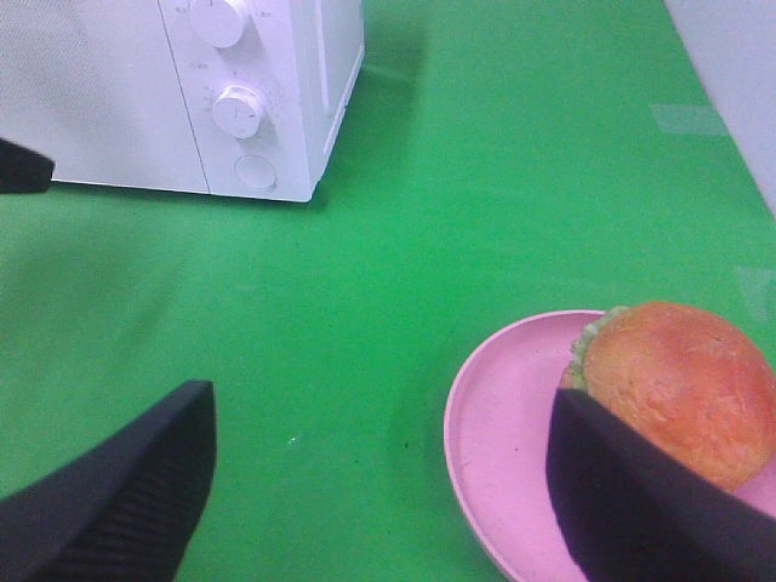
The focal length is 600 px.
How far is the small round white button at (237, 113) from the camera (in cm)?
46.0
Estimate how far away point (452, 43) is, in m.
0.756
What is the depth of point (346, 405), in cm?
41.4
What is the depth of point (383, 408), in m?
0.413
